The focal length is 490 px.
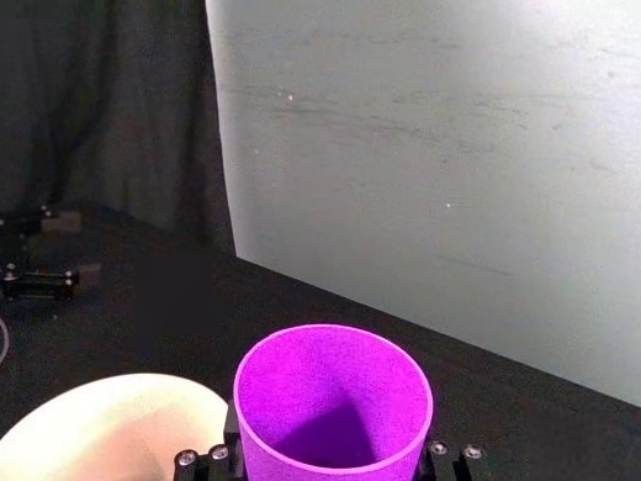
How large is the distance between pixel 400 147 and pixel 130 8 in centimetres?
53.4

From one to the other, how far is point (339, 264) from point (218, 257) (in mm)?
327

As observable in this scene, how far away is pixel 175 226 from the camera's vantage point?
0.975 metres

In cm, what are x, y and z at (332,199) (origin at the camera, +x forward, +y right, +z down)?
(89.3, 2.1, -7.6)

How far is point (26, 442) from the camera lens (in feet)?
0.868

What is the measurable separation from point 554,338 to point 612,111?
0.330m

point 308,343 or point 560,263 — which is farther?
point 560,263

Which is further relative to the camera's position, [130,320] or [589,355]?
[589,355]

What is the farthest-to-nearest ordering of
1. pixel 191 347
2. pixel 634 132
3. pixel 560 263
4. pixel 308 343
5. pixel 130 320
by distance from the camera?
pixel 560 263 > pixel 634 132 > pixel 130 320 > pixel 191 347 > pixel 308 343

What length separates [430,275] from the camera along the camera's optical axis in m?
0.824

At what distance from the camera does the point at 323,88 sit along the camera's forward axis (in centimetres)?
83.8

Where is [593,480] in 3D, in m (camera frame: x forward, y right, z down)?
(0.346, 0.188, 0.166)

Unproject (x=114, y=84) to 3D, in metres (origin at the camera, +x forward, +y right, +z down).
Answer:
(0.858, -0.376, -0.285)

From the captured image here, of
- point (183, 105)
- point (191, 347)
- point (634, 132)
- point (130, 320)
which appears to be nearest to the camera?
point (191, 347)

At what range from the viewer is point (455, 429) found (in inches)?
15.08

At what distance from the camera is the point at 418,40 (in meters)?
0.721

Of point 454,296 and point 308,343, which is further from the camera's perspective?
point 454,296

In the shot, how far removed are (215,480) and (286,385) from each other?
0.123 ft

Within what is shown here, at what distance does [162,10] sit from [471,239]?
666 millimetres

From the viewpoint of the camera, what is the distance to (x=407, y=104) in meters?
0.759

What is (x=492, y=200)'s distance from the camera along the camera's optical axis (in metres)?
0.728

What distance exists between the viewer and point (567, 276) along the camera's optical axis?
0.702 meters

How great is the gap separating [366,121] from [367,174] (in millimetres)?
89
